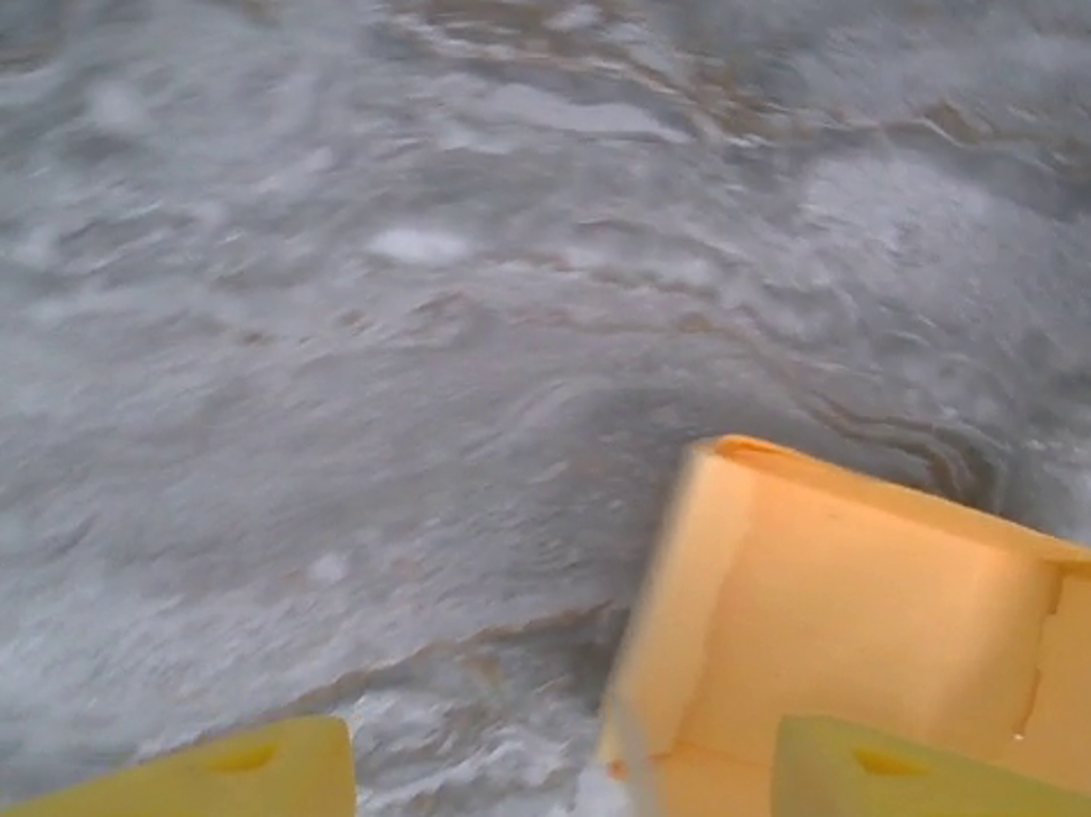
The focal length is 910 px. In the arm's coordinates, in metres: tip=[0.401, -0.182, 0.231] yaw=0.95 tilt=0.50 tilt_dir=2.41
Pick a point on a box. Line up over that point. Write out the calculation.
Box: pixel (861, 634)
Going straight down, the gripper lands at: (523, 561)
Offset right in the image ≈ 0.118 m
Offset up in the image ≈ -0.026 m
Image right, in the arm's axes = (cos(yaw), sin(yaw)) = (cos(0.95), sin(0.95)) = (0.582, 0.813)
Image up, in the arm's axes = (-sin(yaw), cos(yaw)) = (-0.813, 0.582)
Move = offset right × image right + offset up × image up = 0.118 × (0.582, 0.813) + (-0.026) × (-0.813, 0.582) = (0.090, 0.081) m
Target = tip + move = (0.401, -0.182) + (0.090, 0.081) = (0.491, -0.101) m
Distance to move = √(0.090² + 0.081²) = 0.121 m
Lined up before moving (within 0.02 m)? 0.121 ≥ 0.02, so no
